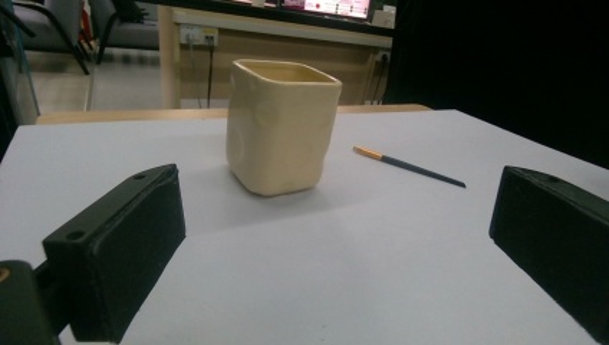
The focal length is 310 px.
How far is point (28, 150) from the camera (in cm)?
31.4
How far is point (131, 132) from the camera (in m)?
0.38
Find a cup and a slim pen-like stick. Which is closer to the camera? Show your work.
Cup: pixel (285, 97), depth ≈ 24.7 cm
Slim pen-like stick: pixel (366, 153), depth ≈ 43.0 cm
Depths: 24.7 < 43.0
Answer: cup
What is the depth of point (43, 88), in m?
2.34
